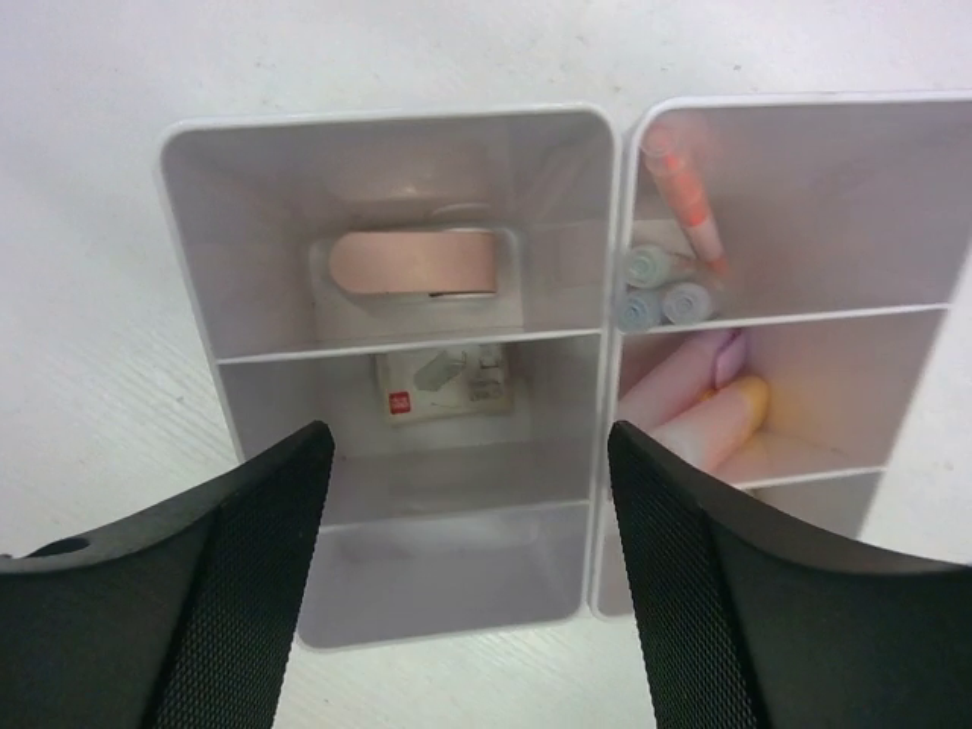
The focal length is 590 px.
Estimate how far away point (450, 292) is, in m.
0.23
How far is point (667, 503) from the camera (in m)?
0.10
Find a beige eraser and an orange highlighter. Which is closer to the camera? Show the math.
Beige eraser: pixel (397, 261), depth ≈ 21.3 cm
Orange highlighter: pixel (673, 170), depth ≈ 13.5 cm
Depths: 13.5 < 21.3
Closer to the camera: orange highlighter
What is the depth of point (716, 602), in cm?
8.5
